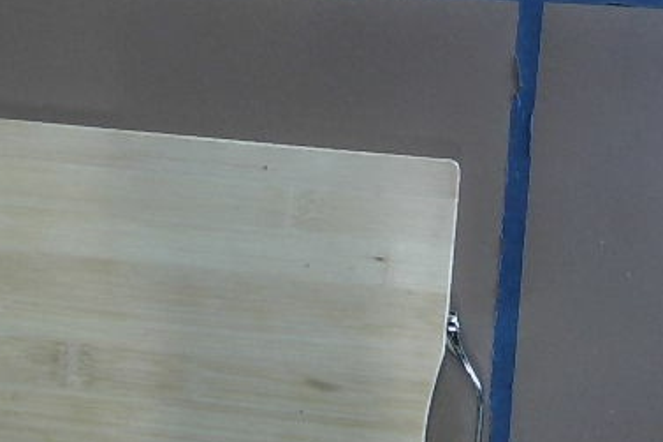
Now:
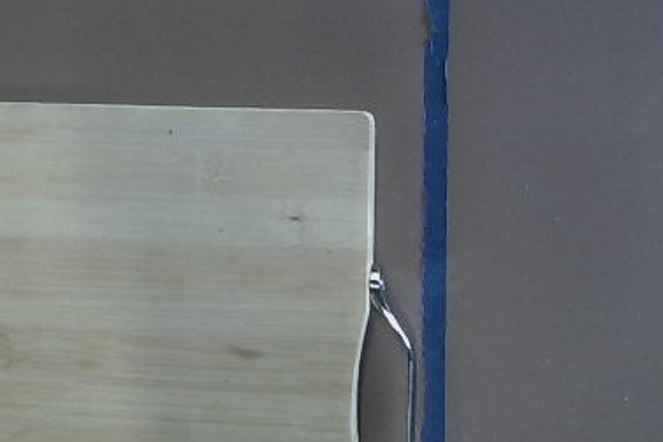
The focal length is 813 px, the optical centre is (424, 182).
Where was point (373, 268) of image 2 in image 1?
[451, 311]
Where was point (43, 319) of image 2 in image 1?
[126, 340]
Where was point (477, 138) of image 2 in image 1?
[557, 192]
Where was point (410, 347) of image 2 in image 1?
[481, 390]
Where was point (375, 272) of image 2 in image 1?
[453, 315]
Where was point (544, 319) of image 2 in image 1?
[611, 370]
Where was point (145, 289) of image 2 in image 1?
[228, 317]
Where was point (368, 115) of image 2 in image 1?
[455, 164]
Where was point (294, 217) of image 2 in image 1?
[379, 258]
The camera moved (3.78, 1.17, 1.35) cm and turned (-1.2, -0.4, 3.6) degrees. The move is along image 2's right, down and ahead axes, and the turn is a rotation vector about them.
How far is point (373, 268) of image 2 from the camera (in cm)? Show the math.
In image 1: (451, 311)
Lens distortion: small
Without the rotation = (451, 311) rotated by (1.2, 0.4, -3.6) degrees = (464, 292)
Shift in x = 464 - 373 = 91 px
Pixels from centre = 464 - 424 = 40 px
Depth = (focal length · move right - pixels from centre · move ahead) / shift = (813 · 3.78 - 40 · 1.35) / 91 = (3073.14 - 54) / 91 = 3019.14 / 91 = 33.2 cm
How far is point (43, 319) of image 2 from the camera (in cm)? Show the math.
In image 1: (126, 340)
Lens distortion: small
Without the rotation = (126, 340) rotated by (1.2, 0.4, -3.6) degrees = (144, 340)
Shift in x = 144 - 43 = 101 px
Pixels from centre = 144 - 424 = -280 px
Depth = (focal length · move right - pixels from centre · move ahead) / shift = (813 · 3.78 - (-280) · 1.35) / 101 = (3073.14 - (-378)) / 101 = 3451.14 / 101 = 34.2 cm
